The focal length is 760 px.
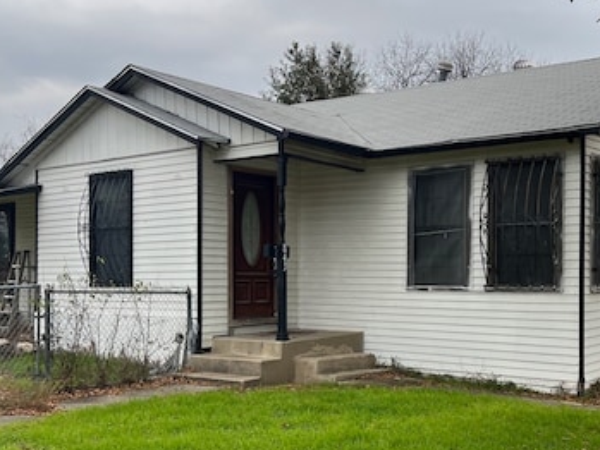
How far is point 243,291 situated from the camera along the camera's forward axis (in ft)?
34.9

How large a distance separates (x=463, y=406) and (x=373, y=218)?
11.7 feet

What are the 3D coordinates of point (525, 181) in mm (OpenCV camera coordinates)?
(2731, -533, 9059)

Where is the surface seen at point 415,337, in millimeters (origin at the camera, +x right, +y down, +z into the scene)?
(1521, 1487, 9880)

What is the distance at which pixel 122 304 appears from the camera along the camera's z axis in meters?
10.8

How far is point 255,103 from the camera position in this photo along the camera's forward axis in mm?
11278

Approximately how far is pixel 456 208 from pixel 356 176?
64.9 inches

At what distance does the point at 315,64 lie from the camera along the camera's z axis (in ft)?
100.0

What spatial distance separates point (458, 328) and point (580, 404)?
1922 millimetres

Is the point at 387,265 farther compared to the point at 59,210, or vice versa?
the point at 59,210

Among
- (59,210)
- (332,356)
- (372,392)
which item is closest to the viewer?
(372,392)

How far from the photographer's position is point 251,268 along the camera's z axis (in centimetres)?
1080

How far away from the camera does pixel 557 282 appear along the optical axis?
867cm

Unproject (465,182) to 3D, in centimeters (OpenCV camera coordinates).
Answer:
(210, -54, 958)

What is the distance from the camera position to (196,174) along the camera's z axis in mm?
10029

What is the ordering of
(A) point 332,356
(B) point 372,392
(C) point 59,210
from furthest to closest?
(C) point 59,210 → (A) point 332,356 → (B) point 372,392

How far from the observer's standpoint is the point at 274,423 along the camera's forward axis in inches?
260

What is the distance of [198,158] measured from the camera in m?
9.95

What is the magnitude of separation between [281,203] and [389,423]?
372 cm

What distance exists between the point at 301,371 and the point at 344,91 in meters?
22.1

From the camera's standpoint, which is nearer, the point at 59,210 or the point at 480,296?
the point at 480,296

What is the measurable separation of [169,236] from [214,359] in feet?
6.26
